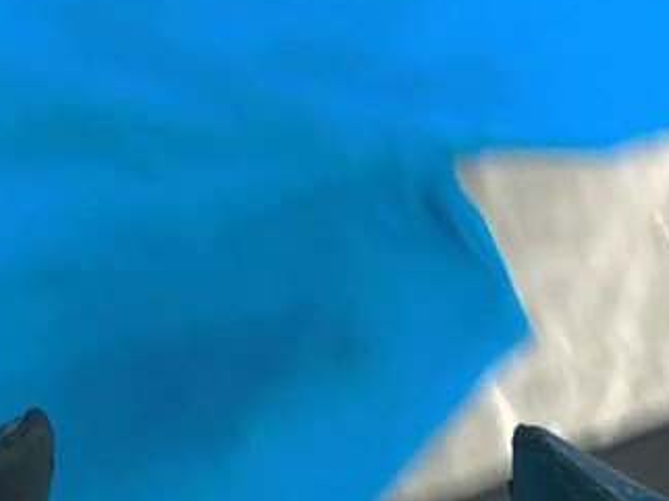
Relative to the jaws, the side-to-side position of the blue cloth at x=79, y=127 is 2.2 inches to the left.
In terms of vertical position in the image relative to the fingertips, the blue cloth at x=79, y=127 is further up.
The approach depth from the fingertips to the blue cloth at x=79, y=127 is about 3.7 inches.
